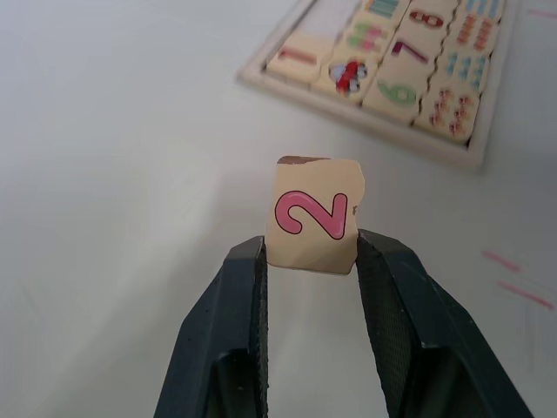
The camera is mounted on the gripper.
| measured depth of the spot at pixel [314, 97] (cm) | 18 |
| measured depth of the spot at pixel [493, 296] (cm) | 13 |
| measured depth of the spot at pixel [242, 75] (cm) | 18 |
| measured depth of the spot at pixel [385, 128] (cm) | 17 |
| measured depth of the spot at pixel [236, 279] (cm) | 7 |
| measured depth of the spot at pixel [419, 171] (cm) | 16 |
